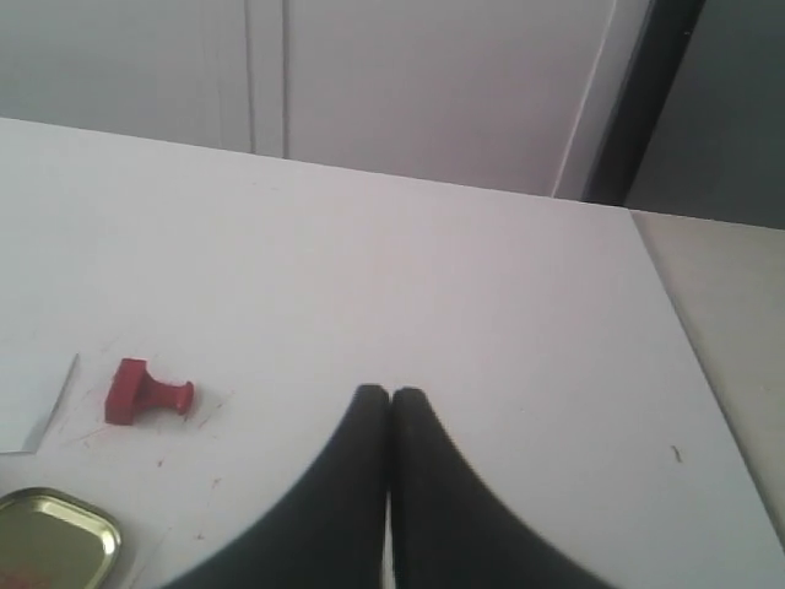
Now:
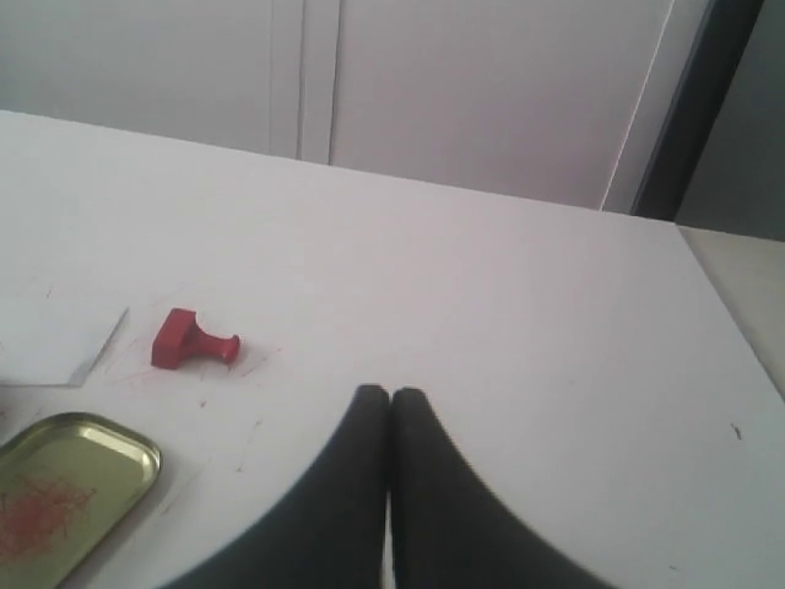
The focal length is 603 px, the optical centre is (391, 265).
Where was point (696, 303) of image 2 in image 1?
[644, 304]
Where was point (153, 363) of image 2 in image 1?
[108, 420]
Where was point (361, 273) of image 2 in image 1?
[316, 292]
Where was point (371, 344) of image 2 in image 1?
[327, 377]
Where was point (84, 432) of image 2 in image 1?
[43, 507]
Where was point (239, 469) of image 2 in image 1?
[200, 535]
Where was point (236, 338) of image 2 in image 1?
[189, 384]
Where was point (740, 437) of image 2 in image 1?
[679, 460]
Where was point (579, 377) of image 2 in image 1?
[529, 400]
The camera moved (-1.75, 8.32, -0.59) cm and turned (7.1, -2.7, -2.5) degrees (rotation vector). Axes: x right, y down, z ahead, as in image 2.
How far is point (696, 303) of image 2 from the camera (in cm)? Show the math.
Same point in image 1: (644, 304)
Lens distortion: small
Corrected for the turn = (644, 304) rotated by (-7.1, 2.7, 2.5) degrees = (679, 394)
Disparity in y = 394 − 303 = 91 px
Pixels from centre = 394 − 265 = 129 px
Depth = (focal length × move down − pixels from centre × move ahead) / disparity = (603 × 8.32 − 129 × (-0.59)) / 91 = (5016.96 − (-76.11)) / 91 = 5093.07 / 91 = 56.0 cm
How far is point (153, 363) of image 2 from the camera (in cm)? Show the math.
Same point in image 1: (108, 420)
Lens distortion: small
Corrected for the turn = (108, 420) rotated by (-7.1, 2.7, 2.5) degrees = (124, 486)
Disparity in y = 486 − 363 = 123 px
Pixels from centre = 486 − 265 = 221 px
Depth = (focal length × move down − pixels from centre × move ahead) / disparity = (603 × 8.32 − 221 × (-0.59)) / 123 = (5016.96 − (-130.39)) / 123 = 5147.35 / 123 = 41.8 cm
